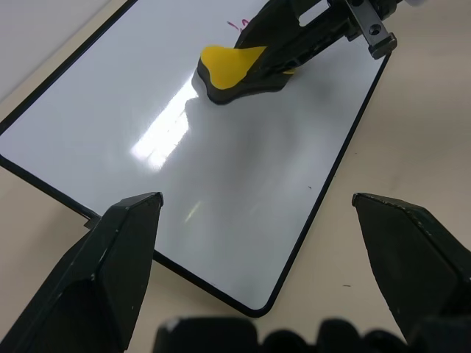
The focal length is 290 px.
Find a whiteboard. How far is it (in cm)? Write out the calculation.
Location: (126, 125)
Endpoints: (71, 65), (324, 185)
Apparent size = sqrt((324 - 71)**2 + (185 - 65)**2) = 280 px
Real size ~ 18.5 cm
Depth = focal length * real size / apparent size = 290 * 18.5 / 280 = 19.2 cm
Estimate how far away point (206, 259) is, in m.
0.18
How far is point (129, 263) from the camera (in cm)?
7.3
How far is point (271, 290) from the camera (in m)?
0.18
